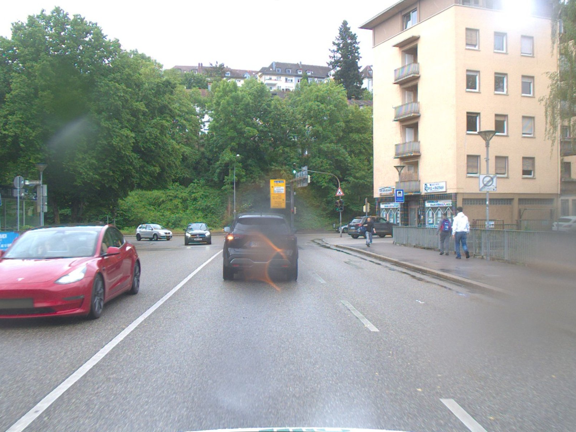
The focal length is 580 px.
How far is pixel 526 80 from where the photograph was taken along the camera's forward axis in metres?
43.4

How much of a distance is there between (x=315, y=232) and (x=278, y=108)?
55.2 feet

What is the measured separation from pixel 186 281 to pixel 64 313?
5.01 meters

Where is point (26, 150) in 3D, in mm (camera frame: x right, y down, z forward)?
(-16734, -3991, 36758)

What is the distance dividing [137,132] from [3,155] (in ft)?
29.0

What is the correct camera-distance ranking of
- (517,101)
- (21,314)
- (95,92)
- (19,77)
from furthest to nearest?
(517,101), (95,92), (19,77), (21,314)

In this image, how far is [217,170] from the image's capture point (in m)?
79.3

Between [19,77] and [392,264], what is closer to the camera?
[392,264]

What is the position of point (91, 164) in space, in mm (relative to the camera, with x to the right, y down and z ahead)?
(-12930, -3240, 37928)

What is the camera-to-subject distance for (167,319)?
334 inches

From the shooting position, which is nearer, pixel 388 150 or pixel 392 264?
pixel 392 264

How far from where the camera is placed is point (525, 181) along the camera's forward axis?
1701 inches

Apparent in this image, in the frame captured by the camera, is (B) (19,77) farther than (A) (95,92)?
No

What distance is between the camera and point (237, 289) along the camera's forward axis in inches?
510

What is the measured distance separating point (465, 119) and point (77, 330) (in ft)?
123

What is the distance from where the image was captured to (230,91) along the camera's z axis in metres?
74.9

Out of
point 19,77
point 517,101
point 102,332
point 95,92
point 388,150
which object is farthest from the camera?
point 388,150

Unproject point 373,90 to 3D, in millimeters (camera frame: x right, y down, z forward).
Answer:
(7422, -10448, 50932)

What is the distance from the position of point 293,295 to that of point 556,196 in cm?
3872

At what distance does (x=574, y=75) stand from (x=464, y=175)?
30.3ft

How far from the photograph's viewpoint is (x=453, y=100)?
41.0 m

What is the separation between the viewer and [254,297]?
35.9ft

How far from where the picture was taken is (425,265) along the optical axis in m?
17.8
